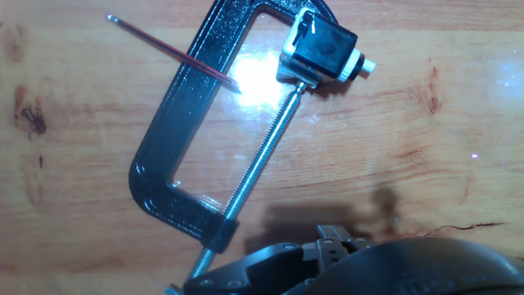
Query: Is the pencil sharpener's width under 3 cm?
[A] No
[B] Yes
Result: [A]
